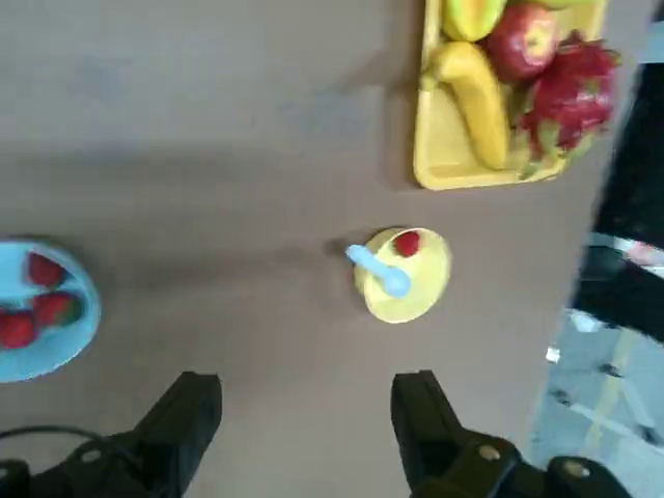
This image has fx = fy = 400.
Question: please estimate depth for the surface at (212, 219)
Use m. Digits only.
Answer: 0.40

Question: Depth reading at the yellow bowl at (423, 282)? Use m. Digits only.
Answer: 0.51

Question: Find the difference in distance from the camera, the surface at (437, 325) versus the surface at (420, 118). Use m. Digits only.
Answer: 0.16

Question: Let me check the distance from the yellow bowl at (423, 282) to the blue bowl at (82, 330). Use m. Digits only.
Answer: 0.37

